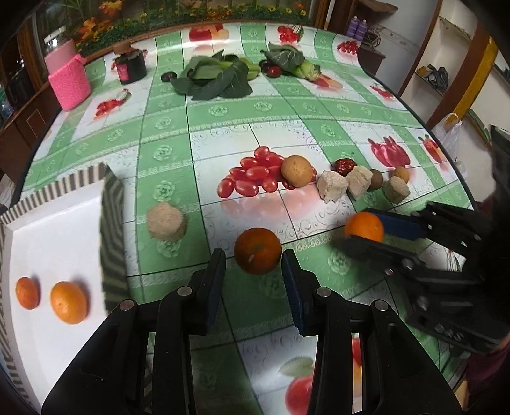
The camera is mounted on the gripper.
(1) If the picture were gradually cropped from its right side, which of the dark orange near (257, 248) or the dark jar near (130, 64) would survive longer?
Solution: the dark jar
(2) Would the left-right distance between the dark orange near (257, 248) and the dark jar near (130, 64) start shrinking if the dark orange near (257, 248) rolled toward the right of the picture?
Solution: no
